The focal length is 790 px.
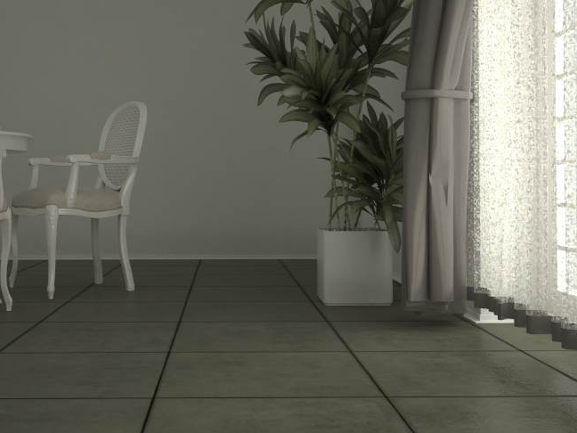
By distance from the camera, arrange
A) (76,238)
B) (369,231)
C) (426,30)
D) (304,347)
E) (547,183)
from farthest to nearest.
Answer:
(76,238)
(369,231)
(426,30)
(304,347)
(547,183)

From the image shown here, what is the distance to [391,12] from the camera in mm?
3430

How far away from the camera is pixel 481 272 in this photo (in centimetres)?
308

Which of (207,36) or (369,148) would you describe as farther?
(207,36)

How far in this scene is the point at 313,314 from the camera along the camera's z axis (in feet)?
11.5

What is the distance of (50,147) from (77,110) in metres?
0.36

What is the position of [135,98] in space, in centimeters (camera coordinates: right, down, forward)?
(-121, -94, 616)

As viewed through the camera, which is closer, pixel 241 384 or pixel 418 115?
pixel 241 384

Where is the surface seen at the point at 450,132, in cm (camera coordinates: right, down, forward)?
(64, -33, 314)

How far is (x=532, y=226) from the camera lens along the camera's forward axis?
253cm

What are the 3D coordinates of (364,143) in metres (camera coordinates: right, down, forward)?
(0.36, -0.35, 3.76)

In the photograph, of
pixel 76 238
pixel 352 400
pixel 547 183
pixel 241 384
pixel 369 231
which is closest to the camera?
pixel 352 400

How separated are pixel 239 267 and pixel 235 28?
1.97 meters

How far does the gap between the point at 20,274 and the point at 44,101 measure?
170 centimetres

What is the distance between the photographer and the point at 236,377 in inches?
91.8

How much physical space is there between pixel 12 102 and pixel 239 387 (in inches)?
180

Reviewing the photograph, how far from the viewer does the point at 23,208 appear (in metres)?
4.07

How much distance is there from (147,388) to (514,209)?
1.40 meters

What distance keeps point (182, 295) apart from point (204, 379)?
5.98ft

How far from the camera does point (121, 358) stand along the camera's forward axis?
2564 millimetres

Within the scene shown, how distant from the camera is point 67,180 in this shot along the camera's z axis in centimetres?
613

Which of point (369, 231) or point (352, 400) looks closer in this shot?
point (352, 400)

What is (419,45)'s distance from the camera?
3.02m
